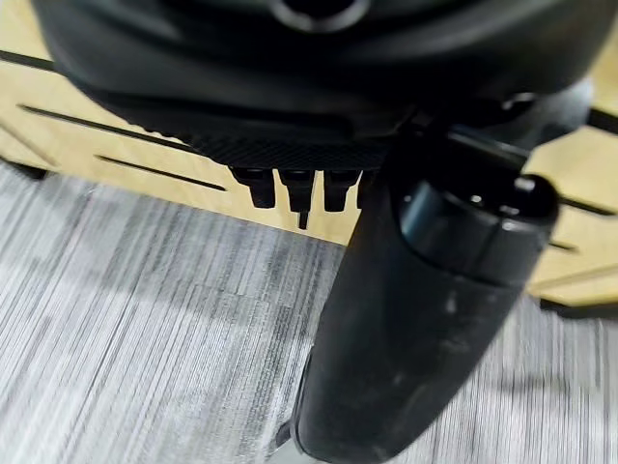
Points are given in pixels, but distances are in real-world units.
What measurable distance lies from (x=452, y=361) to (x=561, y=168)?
0.262 m

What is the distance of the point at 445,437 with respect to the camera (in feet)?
1.951

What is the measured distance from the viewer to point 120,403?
0.548 meters

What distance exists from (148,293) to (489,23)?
706 mm

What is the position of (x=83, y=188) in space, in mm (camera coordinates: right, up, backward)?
(-552, 130, -669)

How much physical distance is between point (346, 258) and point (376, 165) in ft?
0.084

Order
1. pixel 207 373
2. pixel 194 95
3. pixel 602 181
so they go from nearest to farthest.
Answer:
pixel 194 95
pixel 602 181
pixel 207 373

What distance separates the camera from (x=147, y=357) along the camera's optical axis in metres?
0.576

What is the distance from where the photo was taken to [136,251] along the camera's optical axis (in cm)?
63.6

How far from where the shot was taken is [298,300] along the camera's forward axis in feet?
2.062

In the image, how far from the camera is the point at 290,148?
6.8 centimetres

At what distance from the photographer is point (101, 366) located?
565 millimetres

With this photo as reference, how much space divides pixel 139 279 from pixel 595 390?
1028 mm

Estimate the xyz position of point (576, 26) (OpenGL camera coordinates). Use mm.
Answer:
(35, 31, -41)

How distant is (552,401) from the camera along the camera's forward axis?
63.7cm

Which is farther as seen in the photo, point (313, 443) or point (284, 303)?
point (284, 303)

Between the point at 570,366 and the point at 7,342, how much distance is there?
118.1 centimetres

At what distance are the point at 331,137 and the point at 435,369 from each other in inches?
2.07

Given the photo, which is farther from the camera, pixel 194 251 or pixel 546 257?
pixel 194 251

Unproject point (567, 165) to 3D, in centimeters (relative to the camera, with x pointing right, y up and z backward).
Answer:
(19.5, 6.4, -23.6)

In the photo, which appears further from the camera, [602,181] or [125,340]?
[125,340]

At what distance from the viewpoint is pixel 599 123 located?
0.631 ft

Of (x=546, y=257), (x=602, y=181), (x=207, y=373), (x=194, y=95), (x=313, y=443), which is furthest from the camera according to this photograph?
(x=207, y=373)
